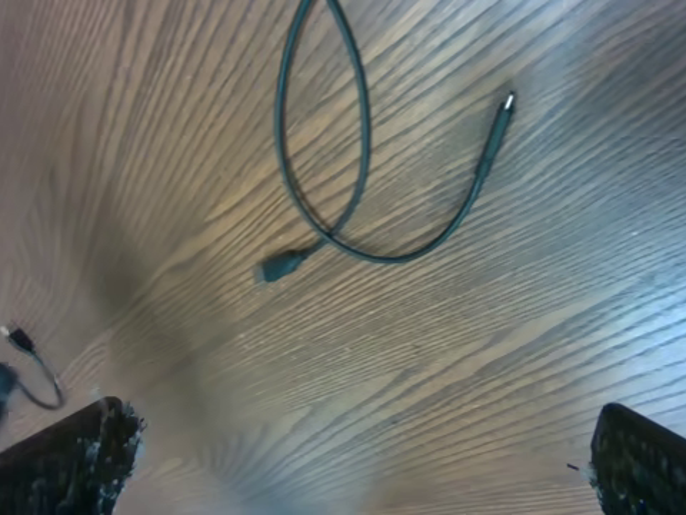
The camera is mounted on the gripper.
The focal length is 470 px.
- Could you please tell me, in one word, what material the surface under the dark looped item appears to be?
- Wood
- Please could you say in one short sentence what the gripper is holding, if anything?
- The gripper isn't holding anything.
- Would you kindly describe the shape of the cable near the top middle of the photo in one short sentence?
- It forms a loop that crosses over itself, with one end curving up to the right.
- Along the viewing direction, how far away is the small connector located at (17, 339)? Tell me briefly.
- Around 60.2 cm.
